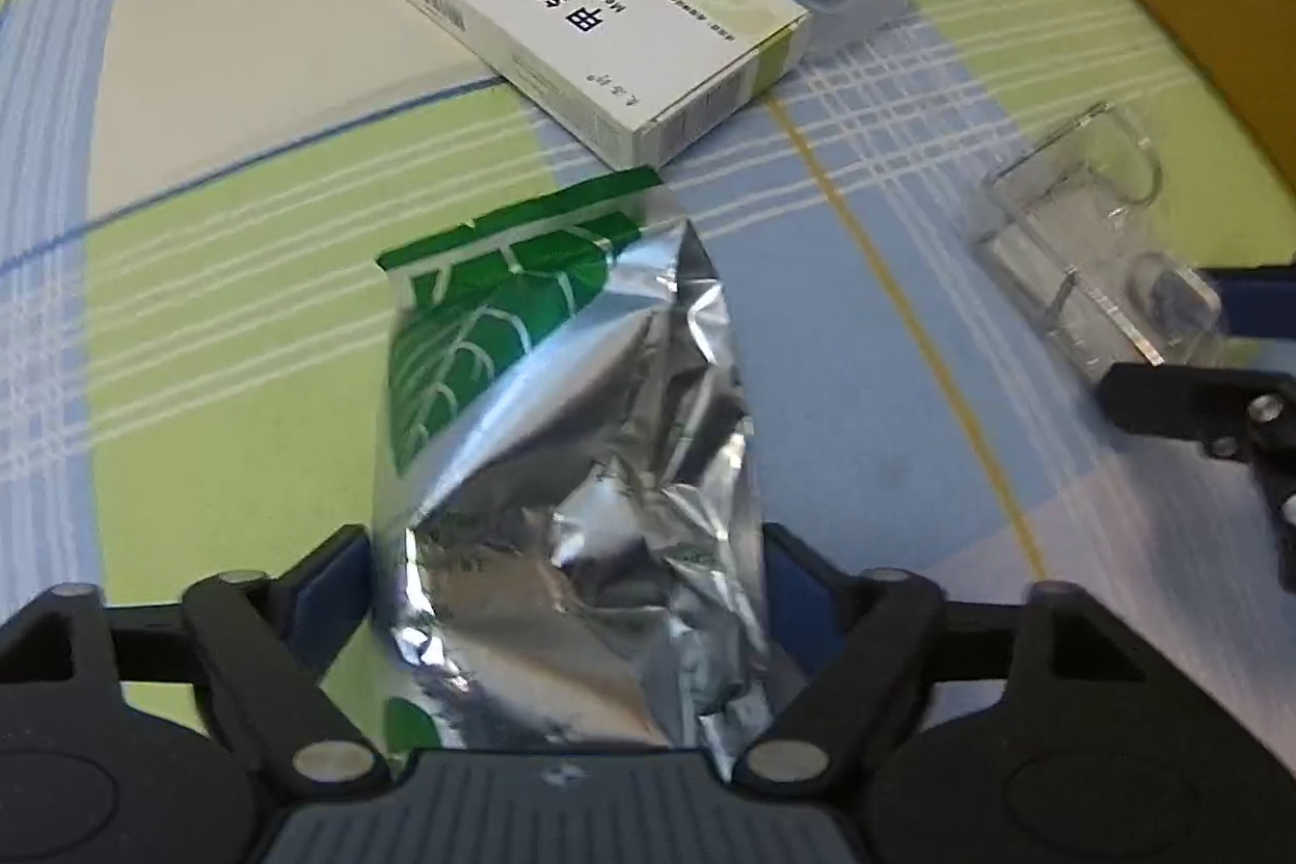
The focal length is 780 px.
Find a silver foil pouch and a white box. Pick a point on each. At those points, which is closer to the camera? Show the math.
Silver foil pouch: pixel (568, 521), depth ≈ 12.7 cm
White box: pixel (615, 20), depth ≈ 20.0 cm
Compare the depths: 12.7 < 20.0
Closer: silver foil pouch
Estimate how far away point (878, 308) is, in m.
0.186
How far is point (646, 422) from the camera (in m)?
0.136
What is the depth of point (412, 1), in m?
0.240
